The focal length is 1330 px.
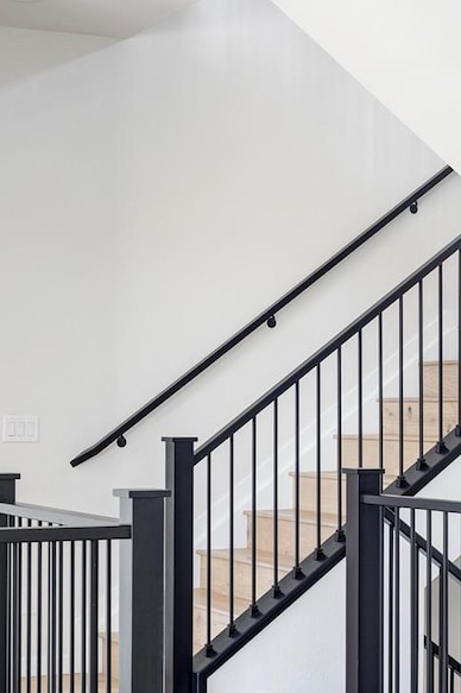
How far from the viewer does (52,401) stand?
19.6ft

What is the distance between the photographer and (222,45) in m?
6.49

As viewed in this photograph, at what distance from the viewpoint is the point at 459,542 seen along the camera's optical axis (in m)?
5.77

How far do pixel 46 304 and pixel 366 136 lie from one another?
1975 mm

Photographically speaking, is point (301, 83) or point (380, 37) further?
point (301, 83)

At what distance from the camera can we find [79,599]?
19.7ft

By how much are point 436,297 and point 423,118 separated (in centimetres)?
172

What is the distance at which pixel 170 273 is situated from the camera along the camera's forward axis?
628 centimetres

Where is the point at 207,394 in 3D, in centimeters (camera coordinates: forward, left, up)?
(633, 11, -23)

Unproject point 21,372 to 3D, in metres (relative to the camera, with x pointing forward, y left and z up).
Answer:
(5.92, 0.92, -0.12)

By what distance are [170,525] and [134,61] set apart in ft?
7.67

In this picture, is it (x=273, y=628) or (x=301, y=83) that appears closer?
(x=273, y=628)

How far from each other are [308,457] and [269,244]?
41.9 inches

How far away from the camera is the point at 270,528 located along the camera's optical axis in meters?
5.96

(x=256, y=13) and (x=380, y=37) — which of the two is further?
(x=256, y=13)

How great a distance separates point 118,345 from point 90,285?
298 millimetres

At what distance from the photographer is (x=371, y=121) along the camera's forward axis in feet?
22.6

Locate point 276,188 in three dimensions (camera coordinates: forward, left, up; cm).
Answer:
(658, -23, 78)

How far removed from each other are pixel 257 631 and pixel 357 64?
7.47 ft

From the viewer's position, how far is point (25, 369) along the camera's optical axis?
233 inches

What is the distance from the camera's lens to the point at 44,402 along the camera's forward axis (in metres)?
5.96
